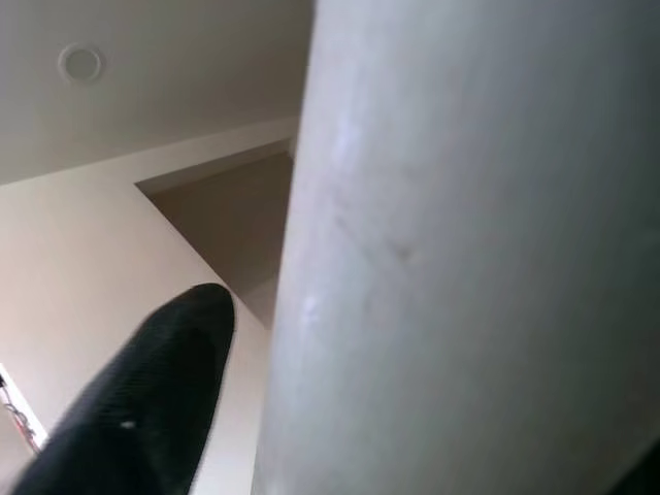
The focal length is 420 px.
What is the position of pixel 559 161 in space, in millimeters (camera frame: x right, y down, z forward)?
(29, -10, 53)

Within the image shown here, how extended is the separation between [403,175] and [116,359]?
54 mm

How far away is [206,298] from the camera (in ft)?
0.284

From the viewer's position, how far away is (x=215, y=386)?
79 mm

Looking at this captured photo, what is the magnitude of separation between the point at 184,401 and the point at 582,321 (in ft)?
0.200

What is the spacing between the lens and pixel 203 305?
3.28 inches

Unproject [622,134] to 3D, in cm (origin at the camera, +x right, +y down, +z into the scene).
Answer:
(3.5, -1.3, 5.1)

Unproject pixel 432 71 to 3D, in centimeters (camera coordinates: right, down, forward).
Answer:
(1.4, -2.4, 5.8)

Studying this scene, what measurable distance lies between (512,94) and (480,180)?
12 millimetres

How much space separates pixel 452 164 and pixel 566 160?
0.55 inches

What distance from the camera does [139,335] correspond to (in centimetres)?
7.3

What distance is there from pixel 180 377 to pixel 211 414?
0.014 m

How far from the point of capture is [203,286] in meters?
0.094

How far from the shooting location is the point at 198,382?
0.074 metres

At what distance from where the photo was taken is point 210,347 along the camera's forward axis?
0.080m

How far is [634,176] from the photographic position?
0.051 m

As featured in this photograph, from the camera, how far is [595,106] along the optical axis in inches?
2.01
